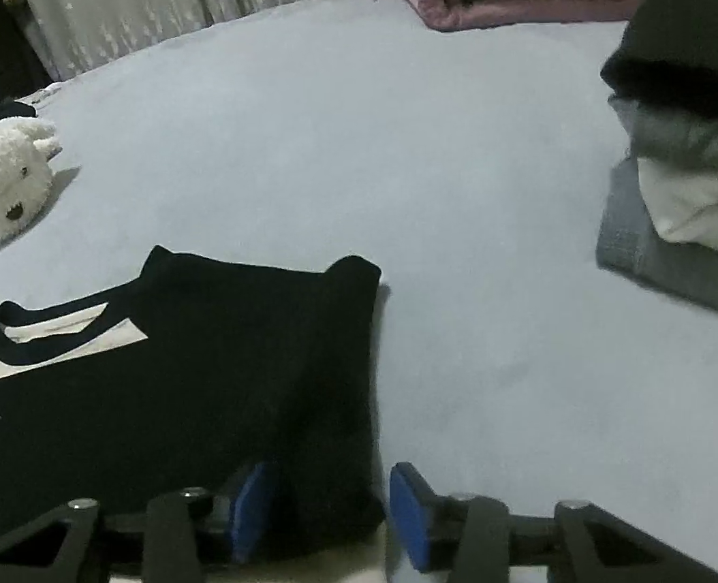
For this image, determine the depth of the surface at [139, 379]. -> 23.3 cm
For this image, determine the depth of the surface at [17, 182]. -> 44.8 cm
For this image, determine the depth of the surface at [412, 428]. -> 19.7 cm
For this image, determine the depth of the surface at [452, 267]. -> 26.6 cm
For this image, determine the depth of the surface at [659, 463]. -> 16.0 cm
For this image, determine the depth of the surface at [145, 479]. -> 18.3 cm
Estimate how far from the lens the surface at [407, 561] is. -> 15.4 cm
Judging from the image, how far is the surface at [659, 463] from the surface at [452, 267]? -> 14.5 cm
